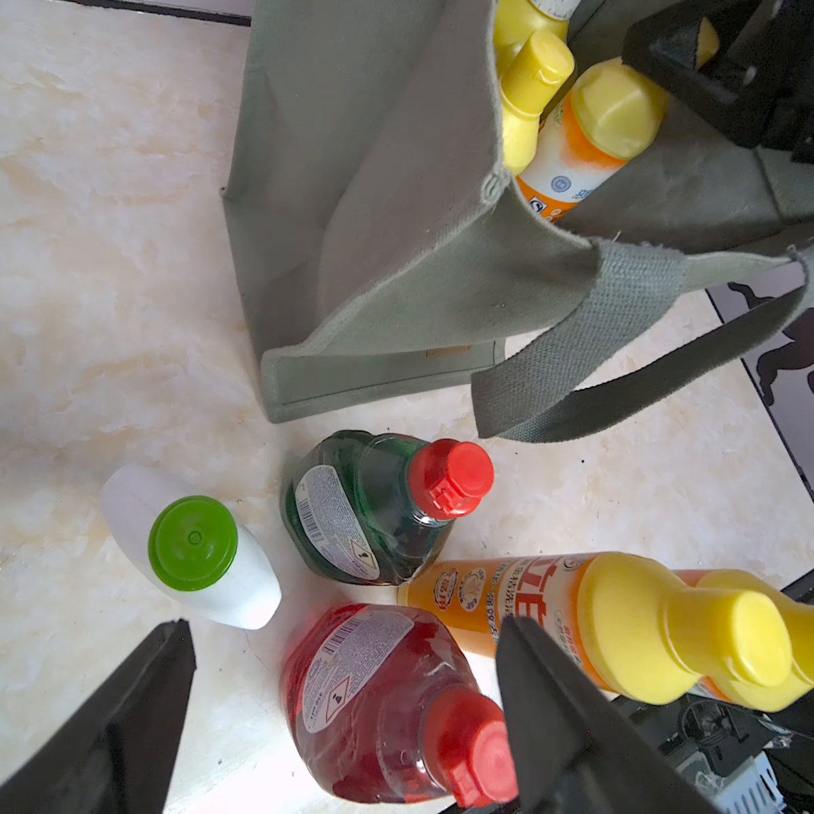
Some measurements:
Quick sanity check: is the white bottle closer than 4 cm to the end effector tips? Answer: nope
